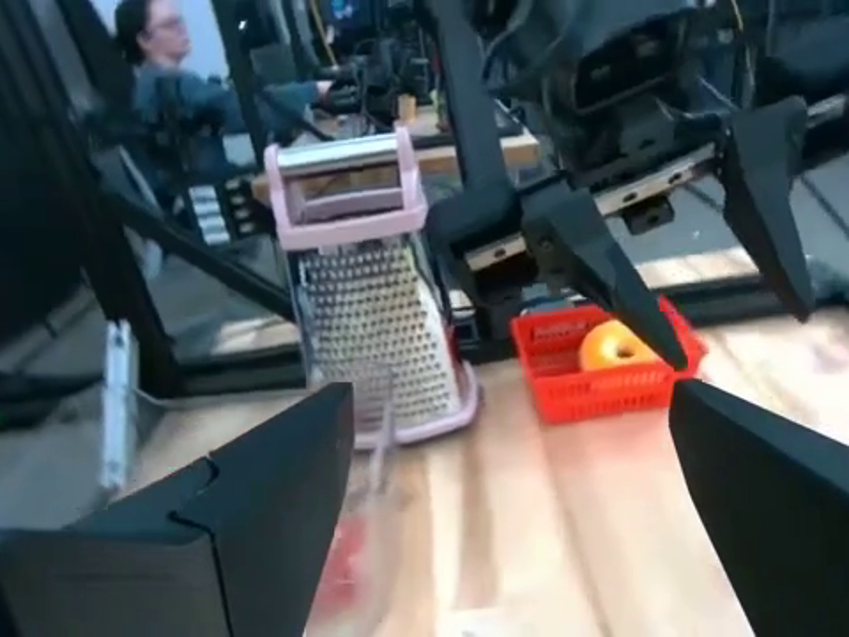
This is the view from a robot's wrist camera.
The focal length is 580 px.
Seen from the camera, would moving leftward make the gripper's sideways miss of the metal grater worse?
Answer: No.
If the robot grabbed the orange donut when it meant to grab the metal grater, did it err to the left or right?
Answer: Right.
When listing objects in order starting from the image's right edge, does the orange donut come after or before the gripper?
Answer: Before.
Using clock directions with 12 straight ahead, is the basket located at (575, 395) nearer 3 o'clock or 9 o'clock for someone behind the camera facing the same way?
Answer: 3 o'clock.
